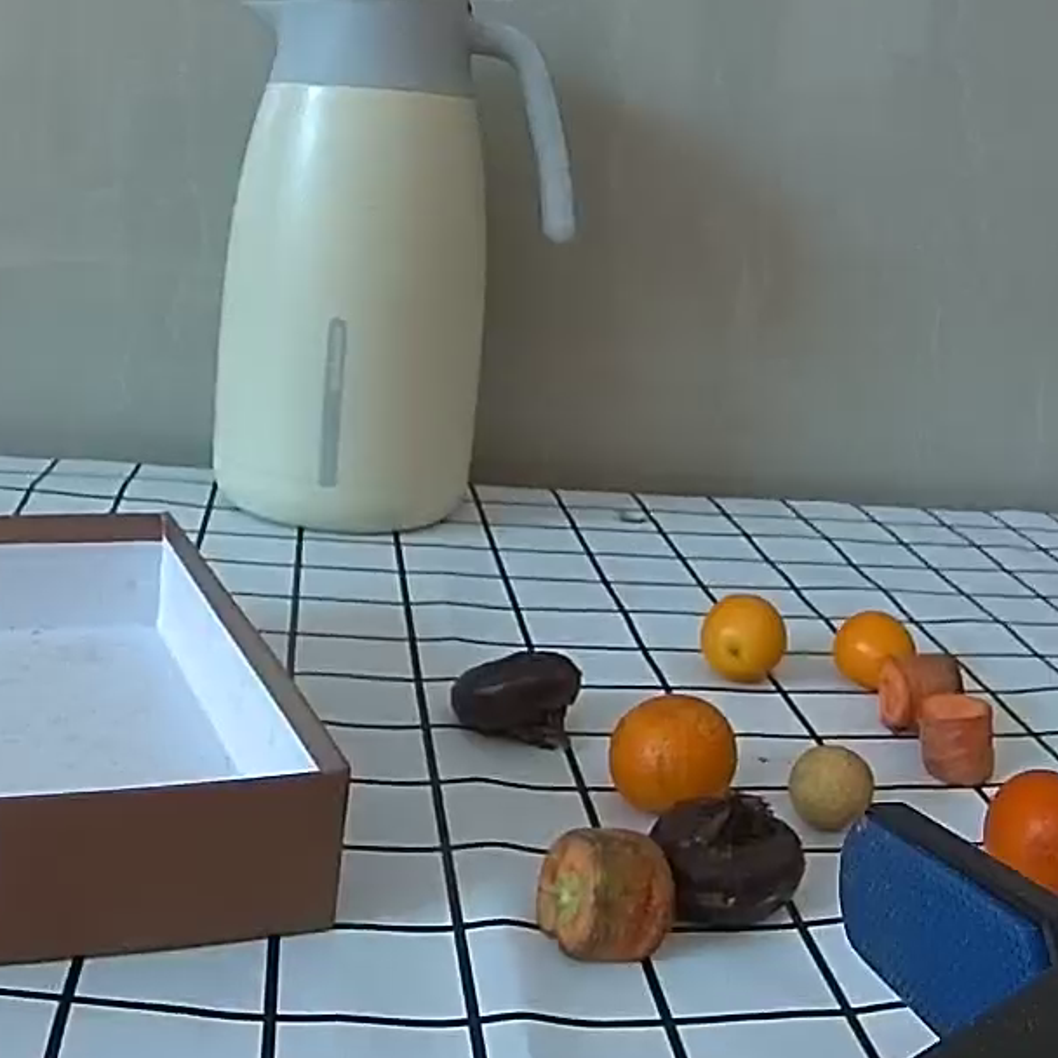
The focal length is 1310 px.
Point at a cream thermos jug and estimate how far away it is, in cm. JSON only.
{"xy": [355, 242], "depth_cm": 60.1}
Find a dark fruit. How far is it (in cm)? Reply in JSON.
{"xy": [733, 857], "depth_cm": 32.7}
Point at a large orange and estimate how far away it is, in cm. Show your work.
Position in the image: (676, 745)
Edge pixels: (611, 768), (732, 730)
Size in pixels = sqrt((732 - 611)**2 + (768 - 730)**2) = 127 px
Real size ~ 3.9 cm
Depth = focal length * real size / size in pixels = 1310 * 3.9 / 127 = 40.2 cm
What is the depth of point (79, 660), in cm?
45.9
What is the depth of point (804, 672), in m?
0.509
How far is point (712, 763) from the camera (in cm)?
38.0
